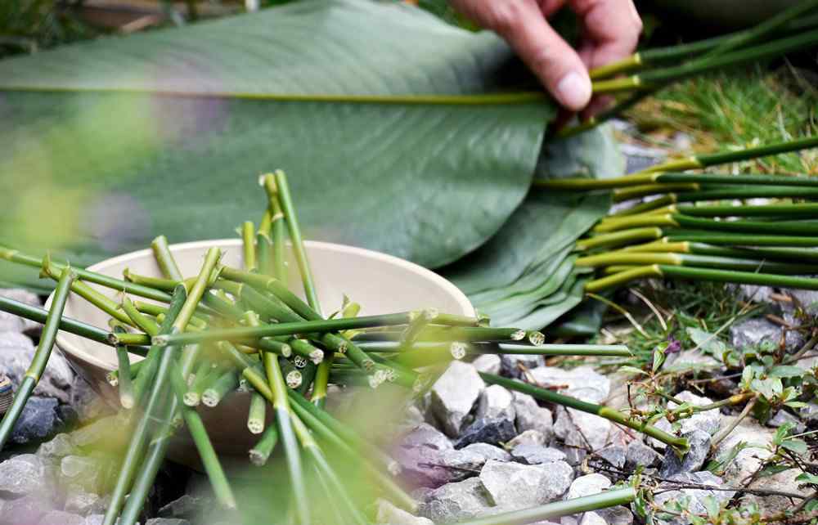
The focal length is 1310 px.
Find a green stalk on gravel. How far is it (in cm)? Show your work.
Location: (589, 410)
Edge pixels: (479, 372), (689, 446)
Size in the image = √((689 − 479)² + (446 − 372)²) = 223 px
Actual size ≈ 10.6 cm
Distance = focal length × actual size / size in the image = 1310 × 10.6 / 223 = 62.3 cm
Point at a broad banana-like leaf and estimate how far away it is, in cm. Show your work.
Location: (542, 240)
Edge pixels: (493, 323), (608, 128)
Size in the image = √((608 − 493)² + (323 − 128)²) = 226 px
Actual size ≈ 15.2 cm
Distance = focal length × actual size / size in the image = 1310 × 15.2 / 226 = 88.1 cm
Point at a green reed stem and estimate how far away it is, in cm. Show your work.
Location: (289, 329)
Edge pixels: (158, 339), (521, 336)
Size in the image = √((521 − 158)² + (339 − 336)²) = 363 px
Actual size ≈ 16.2 cm
Distance = focal length × actual size / size in the image = 1310 × 16.2 / 363 = 58.5 cm
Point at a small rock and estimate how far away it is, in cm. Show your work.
Location: (525, 482)
Edge pixels: (483, 484), (573, 478)
Size in the image = √((573 − 483)² + (484 − 478)²) = 90 px
Actual size ≈ 4.2 cm
Distance = focal length × actual size / size in the image = 1310 × 4.2 / 90 = 61.1 cm
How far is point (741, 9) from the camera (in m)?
1.043
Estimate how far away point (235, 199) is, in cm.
90.4
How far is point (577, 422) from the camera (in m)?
0.706
